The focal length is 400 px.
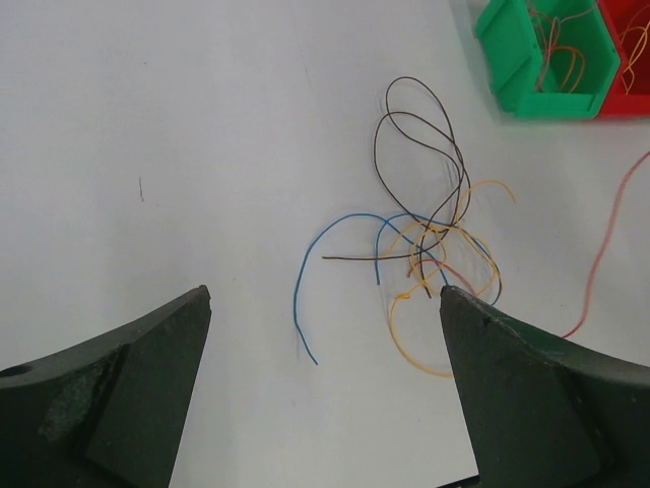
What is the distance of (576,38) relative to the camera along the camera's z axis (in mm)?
512

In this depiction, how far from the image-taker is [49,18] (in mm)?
408

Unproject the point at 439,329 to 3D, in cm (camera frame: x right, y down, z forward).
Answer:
(11.2, 8.3, 40.0)

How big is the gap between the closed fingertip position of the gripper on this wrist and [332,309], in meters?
0.24

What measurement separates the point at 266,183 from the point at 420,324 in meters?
0.21

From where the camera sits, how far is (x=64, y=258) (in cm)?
34.3

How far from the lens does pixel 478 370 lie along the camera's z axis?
4.40 inches

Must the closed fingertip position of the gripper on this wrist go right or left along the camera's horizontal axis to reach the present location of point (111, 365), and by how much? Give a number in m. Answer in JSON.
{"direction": "left", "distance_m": 0.043}

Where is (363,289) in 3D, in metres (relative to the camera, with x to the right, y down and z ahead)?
(0.034, 0.042, 0.395)

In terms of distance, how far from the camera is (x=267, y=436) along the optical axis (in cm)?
33.8

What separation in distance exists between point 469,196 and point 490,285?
0.339ft

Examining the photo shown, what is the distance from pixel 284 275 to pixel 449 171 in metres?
0.23

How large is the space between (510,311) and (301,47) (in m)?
0.38

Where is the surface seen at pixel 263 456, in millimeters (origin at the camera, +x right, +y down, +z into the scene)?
(-55, 177, 333)

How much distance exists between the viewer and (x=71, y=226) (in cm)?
35.2

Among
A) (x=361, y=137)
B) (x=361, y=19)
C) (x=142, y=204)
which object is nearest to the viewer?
(x=142, y=204)

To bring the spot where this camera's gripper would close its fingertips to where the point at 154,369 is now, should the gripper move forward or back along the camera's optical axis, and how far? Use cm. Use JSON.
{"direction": "back", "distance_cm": 4.8}

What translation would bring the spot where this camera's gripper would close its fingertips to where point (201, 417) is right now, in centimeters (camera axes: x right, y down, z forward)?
(-10.5, 12.5, 18.2)

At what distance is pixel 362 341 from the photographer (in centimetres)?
38.0

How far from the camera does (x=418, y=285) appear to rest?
40.9 cm

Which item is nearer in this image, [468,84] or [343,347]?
[343,347]

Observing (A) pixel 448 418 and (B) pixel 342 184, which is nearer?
(A) pixel 448 418

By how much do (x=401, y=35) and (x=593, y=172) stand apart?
30.6 cm

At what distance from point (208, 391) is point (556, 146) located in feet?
1.64

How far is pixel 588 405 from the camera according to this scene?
0.214 feet

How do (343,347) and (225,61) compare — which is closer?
(343,347)

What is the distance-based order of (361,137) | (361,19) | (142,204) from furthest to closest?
(361,19) > (361,137) > (142,204)
